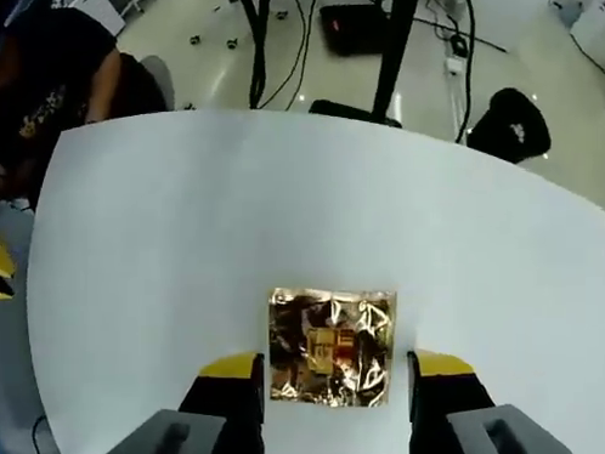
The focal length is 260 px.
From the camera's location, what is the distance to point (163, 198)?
0.149 metres

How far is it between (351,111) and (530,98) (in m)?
1.104

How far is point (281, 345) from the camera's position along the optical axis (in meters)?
0.115

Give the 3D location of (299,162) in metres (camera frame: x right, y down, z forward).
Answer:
(-0.002, -0.036, 0.140)

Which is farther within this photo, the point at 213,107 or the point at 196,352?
the point at 213,107

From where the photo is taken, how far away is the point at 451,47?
98.0cm

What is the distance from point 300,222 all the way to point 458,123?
1136 millimetres

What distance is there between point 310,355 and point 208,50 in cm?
162.5

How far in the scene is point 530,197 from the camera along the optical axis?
117 millimetres

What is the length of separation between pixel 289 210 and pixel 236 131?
63mm

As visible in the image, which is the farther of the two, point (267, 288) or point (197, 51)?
point (197, 51)

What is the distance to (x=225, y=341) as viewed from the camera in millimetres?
127

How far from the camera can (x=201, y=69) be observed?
44.97 inches

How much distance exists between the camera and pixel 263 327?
0.126 meters

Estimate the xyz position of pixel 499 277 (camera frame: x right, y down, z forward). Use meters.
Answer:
(0.111, 0.028, 0.113)

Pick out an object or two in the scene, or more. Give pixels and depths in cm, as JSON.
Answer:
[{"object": "square gold foil sachet", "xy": [333, 347], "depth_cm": 11.2}, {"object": "white table", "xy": [163, 260], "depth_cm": 14.1}]

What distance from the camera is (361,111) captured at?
97.5 cm
